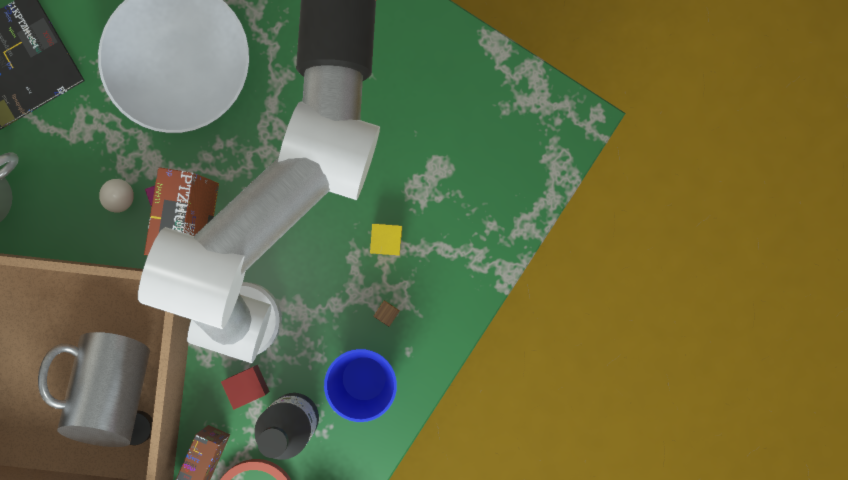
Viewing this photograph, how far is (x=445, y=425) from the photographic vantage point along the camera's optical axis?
7.296ft

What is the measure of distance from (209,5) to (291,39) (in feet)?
0.342

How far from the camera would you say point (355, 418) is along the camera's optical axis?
1506 millimetres

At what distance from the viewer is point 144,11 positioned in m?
1.588

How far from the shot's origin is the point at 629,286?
222.8 centimetres

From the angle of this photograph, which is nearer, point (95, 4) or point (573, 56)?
point (95, 4)

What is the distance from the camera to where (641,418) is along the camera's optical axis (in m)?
2.224

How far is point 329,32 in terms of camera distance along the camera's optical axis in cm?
116.8

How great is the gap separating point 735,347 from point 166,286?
133.8 centimetres

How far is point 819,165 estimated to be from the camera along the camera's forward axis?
2.233 m

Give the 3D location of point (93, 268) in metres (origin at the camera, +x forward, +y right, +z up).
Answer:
(1.484, -0.366, -0.032)

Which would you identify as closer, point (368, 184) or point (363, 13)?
point (363, 13)

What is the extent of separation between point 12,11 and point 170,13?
189 mm

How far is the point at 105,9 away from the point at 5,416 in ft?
1.643

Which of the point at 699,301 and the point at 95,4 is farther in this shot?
the point at 699,301

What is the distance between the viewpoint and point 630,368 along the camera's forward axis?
87.63 inches

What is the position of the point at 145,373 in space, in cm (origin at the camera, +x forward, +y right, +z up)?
(159.8, -33.2, -15.9)

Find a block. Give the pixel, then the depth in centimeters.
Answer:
[245, 387], 155.5 centimeters

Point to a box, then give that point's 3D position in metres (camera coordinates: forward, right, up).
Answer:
[181,203], at (1.423, -0.257, 0.039)
